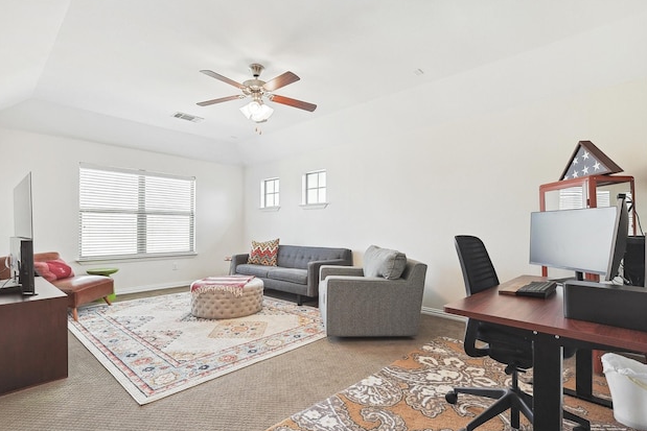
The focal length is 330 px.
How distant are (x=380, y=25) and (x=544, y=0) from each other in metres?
1.16

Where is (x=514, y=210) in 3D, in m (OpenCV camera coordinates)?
(2.12, -0.06, 3.66)

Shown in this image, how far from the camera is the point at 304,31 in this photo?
2.78 m

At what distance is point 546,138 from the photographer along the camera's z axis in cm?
350

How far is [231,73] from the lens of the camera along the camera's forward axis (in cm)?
354

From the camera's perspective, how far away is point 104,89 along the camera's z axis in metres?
3.99

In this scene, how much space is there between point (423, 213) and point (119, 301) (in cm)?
463

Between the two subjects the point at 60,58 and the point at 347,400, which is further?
the point at 60,58

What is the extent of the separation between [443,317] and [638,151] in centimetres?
255

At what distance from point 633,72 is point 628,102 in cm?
26

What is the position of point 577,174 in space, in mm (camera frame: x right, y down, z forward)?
(2217, -357, 2892)

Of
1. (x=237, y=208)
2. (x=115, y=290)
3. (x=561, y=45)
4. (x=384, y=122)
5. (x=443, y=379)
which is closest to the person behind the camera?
(x=443, y=379)

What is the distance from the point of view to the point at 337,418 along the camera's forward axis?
6.50 ft

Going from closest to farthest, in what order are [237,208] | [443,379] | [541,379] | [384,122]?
[541,379]
[443,379]
[384,122]
[237,208]

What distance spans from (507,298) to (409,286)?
1.68 m

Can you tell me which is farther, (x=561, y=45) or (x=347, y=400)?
(x=561, y=45)

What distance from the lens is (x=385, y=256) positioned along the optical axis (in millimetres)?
3595

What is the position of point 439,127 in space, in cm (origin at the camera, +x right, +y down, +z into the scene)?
(150, -114, 429)

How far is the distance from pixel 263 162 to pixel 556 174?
4.97m

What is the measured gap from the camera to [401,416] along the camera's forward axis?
201 centimetres

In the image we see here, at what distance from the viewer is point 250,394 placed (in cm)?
226

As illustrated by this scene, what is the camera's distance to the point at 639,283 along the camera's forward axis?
1919mm

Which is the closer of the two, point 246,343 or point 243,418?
point 243,418
